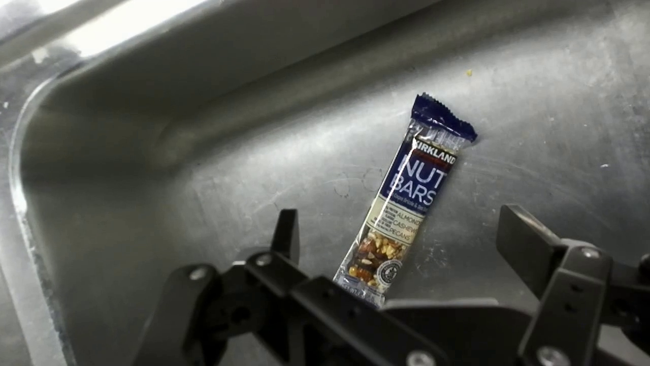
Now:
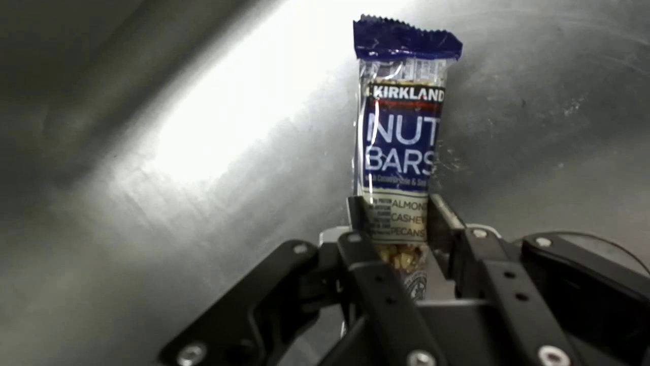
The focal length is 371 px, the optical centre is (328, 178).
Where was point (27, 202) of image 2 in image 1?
[134, 183]
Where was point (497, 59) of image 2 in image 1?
[498, 197]
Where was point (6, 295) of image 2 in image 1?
[108, 247]
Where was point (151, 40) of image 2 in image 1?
[256, 97]
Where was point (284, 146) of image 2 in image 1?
[322, 201]
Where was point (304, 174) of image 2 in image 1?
[329, 226]
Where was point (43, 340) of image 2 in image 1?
[120, 286]
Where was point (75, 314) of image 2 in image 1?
[141, 274]
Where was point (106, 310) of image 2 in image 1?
[159, 277]
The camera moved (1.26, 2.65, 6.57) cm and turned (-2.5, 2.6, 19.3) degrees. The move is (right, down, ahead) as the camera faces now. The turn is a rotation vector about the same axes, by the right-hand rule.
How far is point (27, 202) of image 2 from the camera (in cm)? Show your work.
Same point in image 1: (134, 183)
Lens distortion: small
With the camera's turn undone = (134, 183) rotated by (2.5, -2.6, -19.3) degrees = (123, 235)
Disparity in x = 123 - 27 = 96 px
Pixels from centre = 123 - 328 = -205 px
Depth = (focal length * move right - pixels from centre * move ahead) / disparity = (371 * 1.26 - (-205) * 6.57) / 96 = (467.46 - (-1346.85)) / 96 = 1814.31 / 96 = 18.9 cm
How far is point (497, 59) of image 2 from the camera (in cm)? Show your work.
Same point in image 1: (498, 197)
Lens distortion: small
With the camera's turn undone = (498, 197) rotated by (2.5, -2.6, -19.3) degrees = (473, 127)
Disparity in y = 127 - 59 = 68 px
Pixels from centre = 127 - 178 = -51 px
Depth = (focal length * move down - pixels from centre * move ahead) / disparity = (371 * 2.65 - (-51) * 6.57) / 68 = (983.15 - (-335.07)) / 68 = 1318.22 / 68 = 19.4 cm
